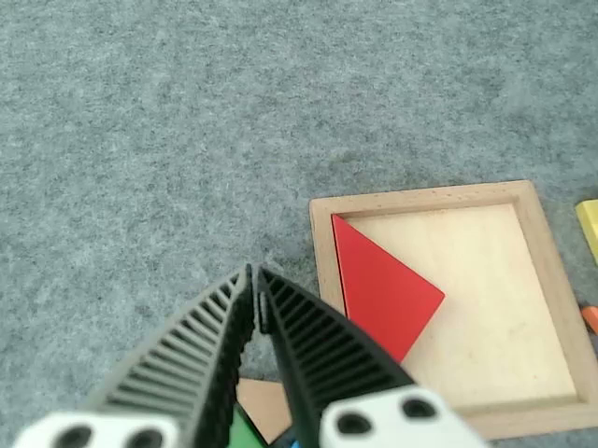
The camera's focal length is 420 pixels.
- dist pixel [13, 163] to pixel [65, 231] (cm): 4.4
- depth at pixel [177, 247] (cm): 19.9
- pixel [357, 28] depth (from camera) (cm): 22.7
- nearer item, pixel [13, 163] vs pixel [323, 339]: pixel [323, 339]
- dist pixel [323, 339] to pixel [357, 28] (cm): 18.7
